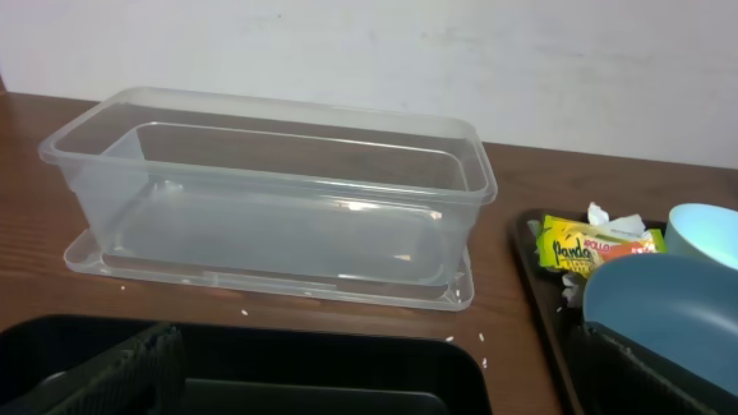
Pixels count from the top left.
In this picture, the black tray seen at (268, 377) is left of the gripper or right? I'm going with left.
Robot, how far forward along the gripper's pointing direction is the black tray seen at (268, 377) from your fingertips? Something like 4 inches.
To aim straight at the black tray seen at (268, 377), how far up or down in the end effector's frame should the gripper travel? Target offset 5 inches down.
